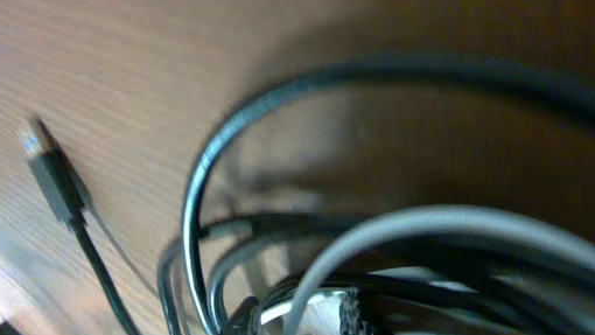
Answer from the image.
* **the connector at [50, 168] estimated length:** 46mm
